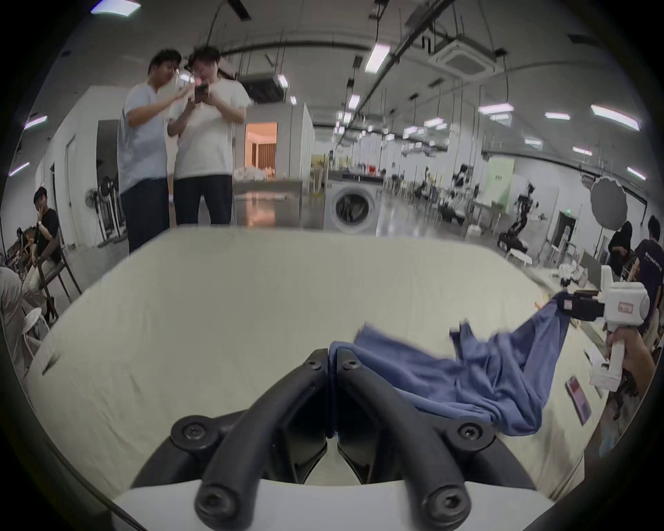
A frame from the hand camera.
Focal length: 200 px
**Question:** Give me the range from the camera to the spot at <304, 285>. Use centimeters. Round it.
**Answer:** ~53 cm

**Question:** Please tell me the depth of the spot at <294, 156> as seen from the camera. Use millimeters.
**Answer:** ~5687 mm

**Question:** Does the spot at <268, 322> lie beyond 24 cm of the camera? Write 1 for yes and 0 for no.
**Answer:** 1

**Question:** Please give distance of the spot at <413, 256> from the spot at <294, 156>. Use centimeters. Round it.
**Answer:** ~627 cm

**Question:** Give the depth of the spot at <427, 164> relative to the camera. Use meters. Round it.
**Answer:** ~6.48 m

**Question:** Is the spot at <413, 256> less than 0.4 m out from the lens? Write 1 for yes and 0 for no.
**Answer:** 0

